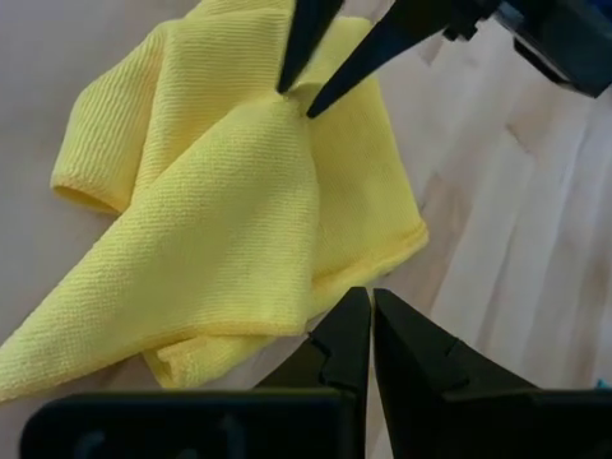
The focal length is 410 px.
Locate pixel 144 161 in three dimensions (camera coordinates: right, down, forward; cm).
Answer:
(-6.2, -2.6, 16.4)

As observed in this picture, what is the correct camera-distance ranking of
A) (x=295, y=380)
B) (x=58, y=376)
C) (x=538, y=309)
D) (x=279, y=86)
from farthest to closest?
(x=538, y=309)
(x=279, y=86)
(x=58, y=376)
(x=295, y=380)

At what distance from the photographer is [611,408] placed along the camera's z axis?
0.033m

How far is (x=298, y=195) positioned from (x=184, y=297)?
0.196 ft

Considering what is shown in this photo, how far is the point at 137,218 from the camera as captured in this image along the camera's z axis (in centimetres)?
14.5

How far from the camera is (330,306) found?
18.6 centimetres

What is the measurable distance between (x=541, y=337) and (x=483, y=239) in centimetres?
7.4

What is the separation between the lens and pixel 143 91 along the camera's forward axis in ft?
0.545

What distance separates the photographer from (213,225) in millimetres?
155

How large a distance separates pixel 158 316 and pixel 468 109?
8.60 inches

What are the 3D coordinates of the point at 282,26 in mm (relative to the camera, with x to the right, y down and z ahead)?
(-10, -89, 182)

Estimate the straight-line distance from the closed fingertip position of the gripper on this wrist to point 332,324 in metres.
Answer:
0.030

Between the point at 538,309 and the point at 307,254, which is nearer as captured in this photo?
the point at 307,254

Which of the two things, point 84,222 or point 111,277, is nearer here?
point 111,277

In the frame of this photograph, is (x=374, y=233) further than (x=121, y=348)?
Yes

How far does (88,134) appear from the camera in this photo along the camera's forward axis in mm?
157

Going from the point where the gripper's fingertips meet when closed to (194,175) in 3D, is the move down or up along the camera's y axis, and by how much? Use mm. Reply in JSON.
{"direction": "up", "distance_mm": 40}

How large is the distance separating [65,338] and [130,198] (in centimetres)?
5.6

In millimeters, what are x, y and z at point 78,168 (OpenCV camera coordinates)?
(-81, -22, 153)

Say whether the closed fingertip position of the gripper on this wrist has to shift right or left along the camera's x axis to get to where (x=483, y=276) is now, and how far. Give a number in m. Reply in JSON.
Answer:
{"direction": "right", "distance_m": 0.087}

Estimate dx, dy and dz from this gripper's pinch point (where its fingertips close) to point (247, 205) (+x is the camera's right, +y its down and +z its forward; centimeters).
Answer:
(-4.0, -2.9, 5.4)

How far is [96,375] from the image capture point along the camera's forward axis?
6.10 inches

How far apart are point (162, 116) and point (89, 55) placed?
42 mm

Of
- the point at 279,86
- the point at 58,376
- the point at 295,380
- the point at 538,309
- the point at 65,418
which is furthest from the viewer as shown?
the point at 538,309

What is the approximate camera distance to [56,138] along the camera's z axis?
6.41 inches

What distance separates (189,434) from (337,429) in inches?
0.50

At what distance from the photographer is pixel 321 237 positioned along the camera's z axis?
0.620ft
